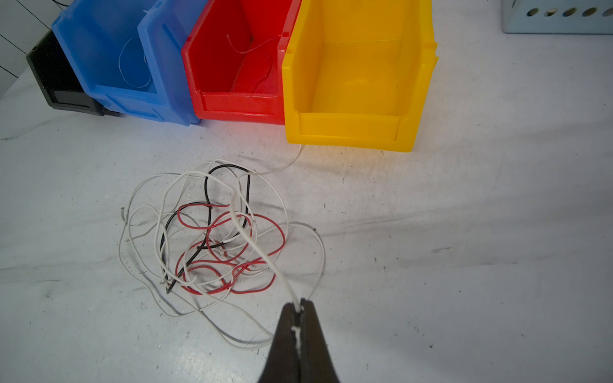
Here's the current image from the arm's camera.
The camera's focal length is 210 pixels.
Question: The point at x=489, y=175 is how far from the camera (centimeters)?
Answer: Its depth is about 19.7 cm.

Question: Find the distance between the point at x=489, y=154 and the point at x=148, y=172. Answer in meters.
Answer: That's roughly 0.390 m.

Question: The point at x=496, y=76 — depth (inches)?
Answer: 9.1 in or so.

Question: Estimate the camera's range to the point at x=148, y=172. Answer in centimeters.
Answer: The camera is 28.5 cm from the point at x=148, y=172.

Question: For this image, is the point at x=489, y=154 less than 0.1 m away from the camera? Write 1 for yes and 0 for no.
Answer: 0

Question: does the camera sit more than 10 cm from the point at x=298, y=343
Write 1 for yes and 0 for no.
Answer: 0

